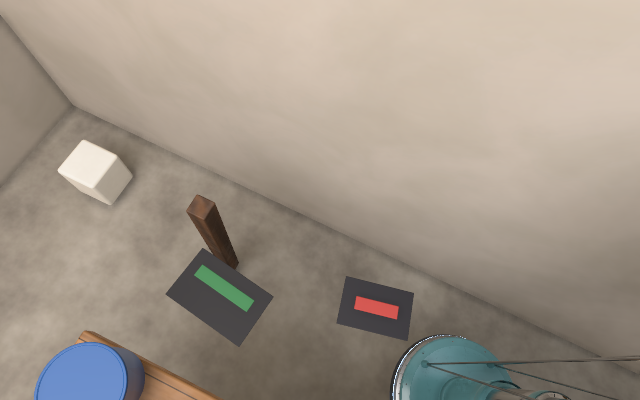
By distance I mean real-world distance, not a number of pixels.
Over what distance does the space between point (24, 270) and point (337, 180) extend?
140.9cm

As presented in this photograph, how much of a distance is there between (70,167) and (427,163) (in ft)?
4.786

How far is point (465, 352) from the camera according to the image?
150.7cm

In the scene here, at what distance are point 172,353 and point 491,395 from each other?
1216 millimetres

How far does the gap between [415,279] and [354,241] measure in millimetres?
334

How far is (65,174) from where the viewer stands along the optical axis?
65.48 inches

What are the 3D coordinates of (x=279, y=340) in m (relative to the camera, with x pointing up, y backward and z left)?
(-0.603, -1.710, 0.174)

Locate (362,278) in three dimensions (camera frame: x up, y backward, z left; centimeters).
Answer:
(-36.4, -184.5, -19.7)

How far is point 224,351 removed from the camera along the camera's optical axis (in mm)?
1673

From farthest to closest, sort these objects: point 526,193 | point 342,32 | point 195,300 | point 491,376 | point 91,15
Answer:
point 491,376 > point 91,15 > point 526,193 > point 195,300 > point 342,32

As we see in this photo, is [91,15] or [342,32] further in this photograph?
[91,15]

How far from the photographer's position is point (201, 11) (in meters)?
0.981

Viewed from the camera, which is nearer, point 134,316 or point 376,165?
point 376,165

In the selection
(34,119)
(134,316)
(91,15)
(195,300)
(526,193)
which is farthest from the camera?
(34,119)

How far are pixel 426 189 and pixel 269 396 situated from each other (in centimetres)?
106.7

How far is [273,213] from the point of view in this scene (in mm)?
1918

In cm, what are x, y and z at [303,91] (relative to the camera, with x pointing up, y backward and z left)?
(29.4, -108.0, 4.5)

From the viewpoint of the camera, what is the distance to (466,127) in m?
0.926

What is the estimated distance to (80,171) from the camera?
1.670 meters

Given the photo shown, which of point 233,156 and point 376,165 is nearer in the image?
point 376,165

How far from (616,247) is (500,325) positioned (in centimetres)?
88.3

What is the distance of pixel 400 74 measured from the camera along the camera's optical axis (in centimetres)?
87.3

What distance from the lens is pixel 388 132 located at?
1.072m
